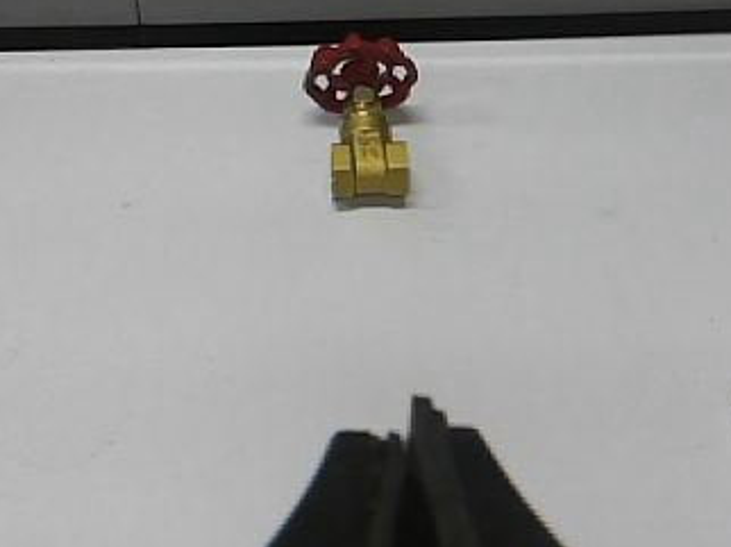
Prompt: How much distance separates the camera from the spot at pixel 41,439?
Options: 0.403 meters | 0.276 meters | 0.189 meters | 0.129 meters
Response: 0.403 meters

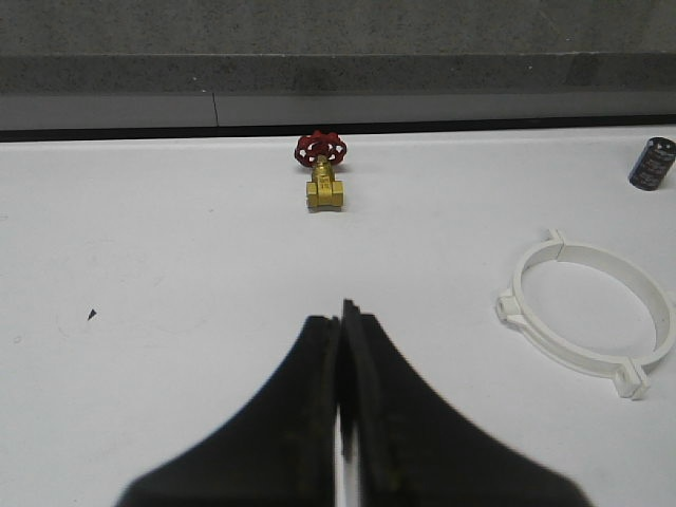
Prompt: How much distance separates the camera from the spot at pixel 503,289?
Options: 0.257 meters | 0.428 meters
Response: 0.428 meters

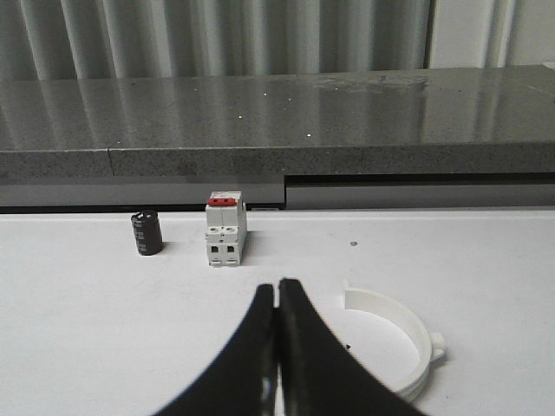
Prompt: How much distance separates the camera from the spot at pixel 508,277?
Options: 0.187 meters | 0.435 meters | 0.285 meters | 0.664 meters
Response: 0.435 meters

